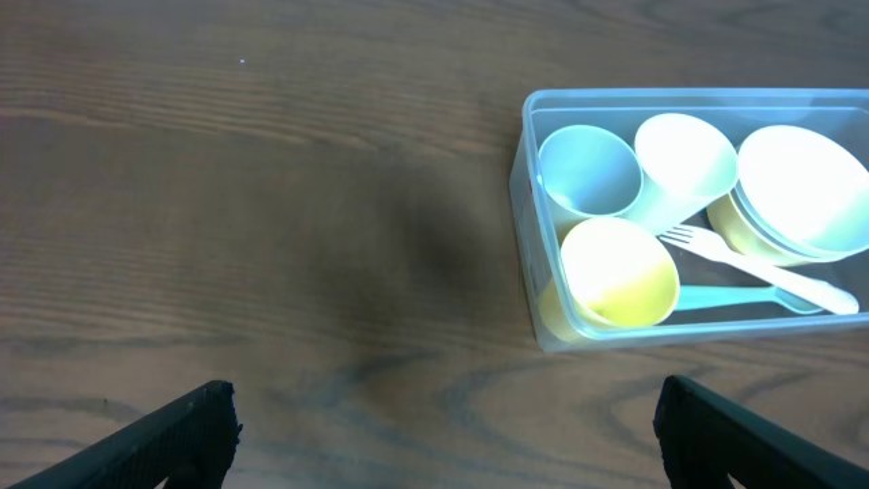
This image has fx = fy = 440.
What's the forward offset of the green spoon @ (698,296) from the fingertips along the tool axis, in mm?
240 millimeters
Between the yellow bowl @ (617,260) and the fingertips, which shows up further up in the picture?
The yellow bowl @ (617,260)
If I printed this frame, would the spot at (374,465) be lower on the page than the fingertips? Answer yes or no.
Yes
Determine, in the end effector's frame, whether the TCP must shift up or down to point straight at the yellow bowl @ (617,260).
Down
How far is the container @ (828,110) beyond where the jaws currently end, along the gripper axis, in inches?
12.0 inches
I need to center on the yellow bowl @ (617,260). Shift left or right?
Right
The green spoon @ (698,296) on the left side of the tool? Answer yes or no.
No
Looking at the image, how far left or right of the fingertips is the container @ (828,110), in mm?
Right: 324 millimeters
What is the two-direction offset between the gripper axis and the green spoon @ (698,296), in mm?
Right: 217 millimeters and down: 128 millimeters
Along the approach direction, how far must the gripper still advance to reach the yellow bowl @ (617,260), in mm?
197 millimeters
